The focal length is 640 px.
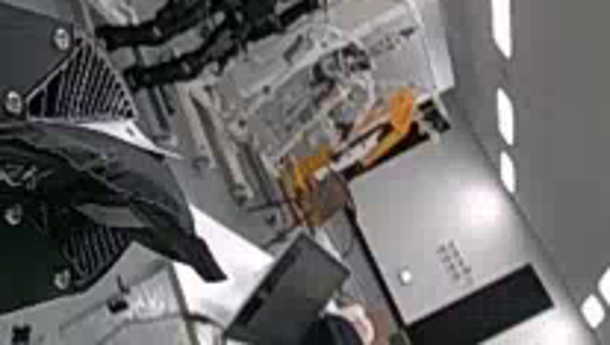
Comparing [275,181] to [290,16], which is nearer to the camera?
[290,16]

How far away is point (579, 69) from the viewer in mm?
4878

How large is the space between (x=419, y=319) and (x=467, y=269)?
98.5 centimetres

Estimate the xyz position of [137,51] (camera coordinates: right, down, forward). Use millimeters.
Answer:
(-957, -695, 3701)

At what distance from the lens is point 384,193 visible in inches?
364.35

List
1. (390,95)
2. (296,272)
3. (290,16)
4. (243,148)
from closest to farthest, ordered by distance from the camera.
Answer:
(296,272), (290,16), (243,148), (390,95)

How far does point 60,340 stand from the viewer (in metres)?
1.259

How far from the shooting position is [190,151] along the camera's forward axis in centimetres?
409.5

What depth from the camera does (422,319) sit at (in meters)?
9.144

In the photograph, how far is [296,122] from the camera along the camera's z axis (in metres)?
5.744

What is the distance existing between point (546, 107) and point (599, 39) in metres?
1.982

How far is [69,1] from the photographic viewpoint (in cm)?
341.0

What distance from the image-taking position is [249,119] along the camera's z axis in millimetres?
5746

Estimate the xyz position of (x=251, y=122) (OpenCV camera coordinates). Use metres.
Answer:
(-0.468, -0.454, 5.779)

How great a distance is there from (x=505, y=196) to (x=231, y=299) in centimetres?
833.6

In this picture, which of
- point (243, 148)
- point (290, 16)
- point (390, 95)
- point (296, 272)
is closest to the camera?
point (296, 272)

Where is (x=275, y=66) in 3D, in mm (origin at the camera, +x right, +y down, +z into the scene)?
(-248, -921, 5536)

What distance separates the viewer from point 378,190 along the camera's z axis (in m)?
9.270

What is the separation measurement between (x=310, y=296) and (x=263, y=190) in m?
4.163

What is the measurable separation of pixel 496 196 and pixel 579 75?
4308 millimetres

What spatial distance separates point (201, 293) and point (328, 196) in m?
3.633

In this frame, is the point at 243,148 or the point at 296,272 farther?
the point at 243,148
